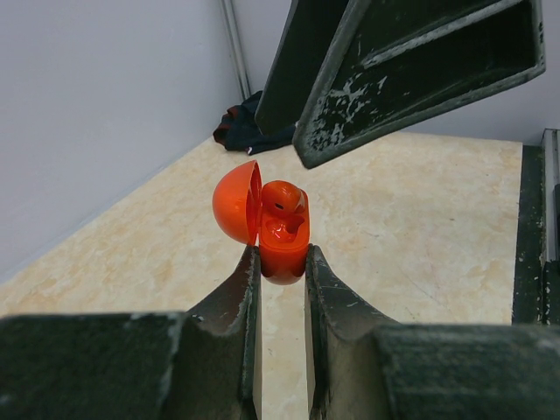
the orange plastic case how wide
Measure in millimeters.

It's about 48 mm across.

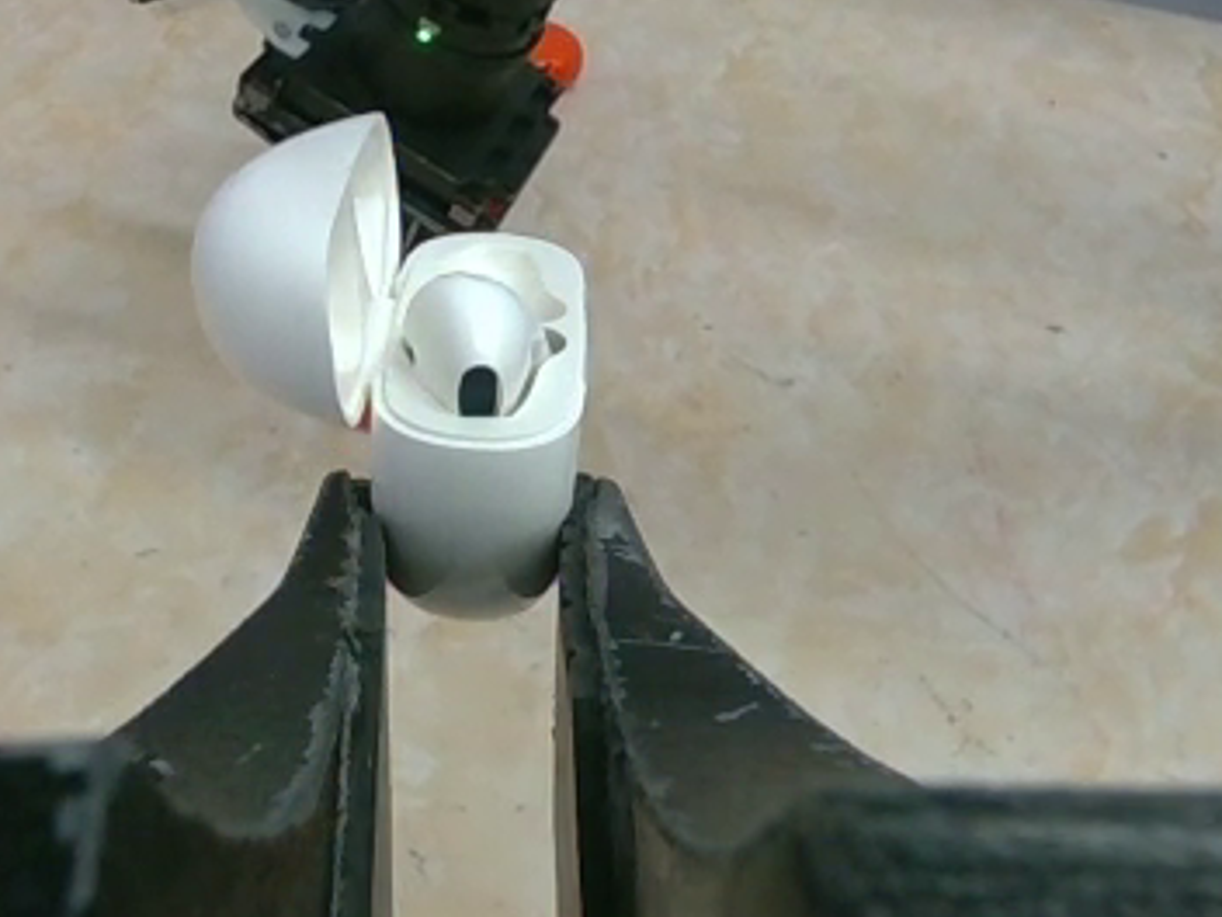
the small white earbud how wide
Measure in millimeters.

It's about 14 mm across.

